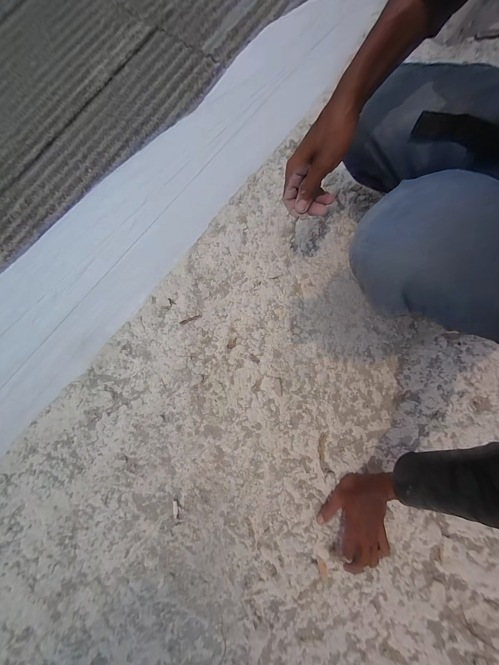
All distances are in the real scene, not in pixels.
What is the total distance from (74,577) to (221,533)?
0.297m

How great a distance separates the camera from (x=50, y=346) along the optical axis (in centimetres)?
77.7

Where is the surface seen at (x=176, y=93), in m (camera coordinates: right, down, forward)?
(-0.434, -1.425, 1.285)

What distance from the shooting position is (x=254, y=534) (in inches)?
17.83

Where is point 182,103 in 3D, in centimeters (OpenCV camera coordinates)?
(-39.8, -135.4, 127.7)

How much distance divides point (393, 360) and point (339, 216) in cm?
39.3

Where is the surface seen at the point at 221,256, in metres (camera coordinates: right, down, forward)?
(-0.073, -0.196, 0.557)

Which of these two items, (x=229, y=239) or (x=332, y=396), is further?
(x=229, y=239)

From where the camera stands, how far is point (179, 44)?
1.329 metres

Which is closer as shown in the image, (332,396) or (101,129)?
(332,396)

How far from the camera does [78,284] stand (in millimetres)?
858

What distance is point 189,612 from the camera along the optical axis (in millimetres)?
430

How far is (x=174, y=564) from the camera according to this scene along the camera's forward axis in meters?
0.442

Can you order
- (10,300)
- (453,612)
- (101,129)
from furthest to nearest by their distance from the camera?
(101,129) → (10,300) → (453,612)

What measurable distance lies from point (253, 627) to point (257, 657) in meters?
0.044

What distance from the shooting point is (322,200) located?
14.22 inches

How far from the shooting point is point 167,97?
128.0 cm

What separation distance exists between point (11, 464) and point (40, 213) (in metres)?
1.333

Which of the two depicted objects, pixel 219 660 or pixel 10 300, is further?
pixel 10 300

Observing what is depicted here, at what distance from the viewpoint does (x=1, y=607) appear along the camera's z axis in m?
0.412

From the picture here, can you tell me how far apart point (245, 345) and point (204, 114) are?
1.217 m

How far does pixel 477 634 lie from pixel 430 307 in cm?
64.3

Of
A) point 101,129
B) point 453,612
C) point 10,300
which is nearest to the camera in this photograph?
point 453,612
